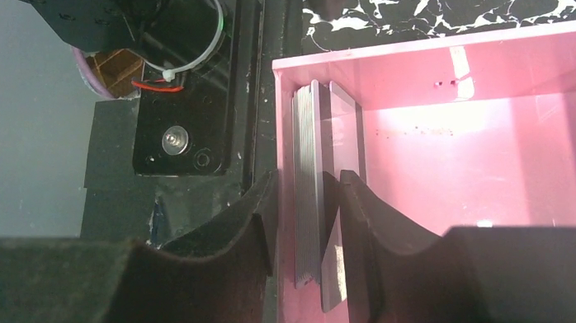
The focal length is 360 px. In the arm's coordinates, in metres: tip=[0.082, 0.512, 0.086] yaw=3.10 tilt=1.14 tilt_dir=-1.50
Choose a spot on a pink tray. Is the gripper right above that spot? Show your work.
Pink tray: at (514, 114)
Going straight down, the gripper lands at: (296, 173)
Error right in the image ~ 0.104 m
Error up in the image ~ 0.035 m
Image right, in the arm's axes = (cos(yaw), sin(yaw)) = (cos(3.10), sin(3.10)) = (-0.999, 0.042)
Image up, in the arm's axes = (-sin(yaw), cos(yaw)) = (-0.042, -0.999)
Move = error right * image right + error up * image up = 0.104 * (-0.999, 0.042) + 0.035 * (-0.042, -0.999) = (-0.105, -0.031) m
Target = tip + move = (0.082, 0.512) + (-0.105, -0.031) = (-0.023, 0.481) m
Distance to move = sqrt((-0.105)**2 + (-0.031)**2) = 0.109 m
Lined up (within 0.02 m)? 0.109 >= 0.02, so no
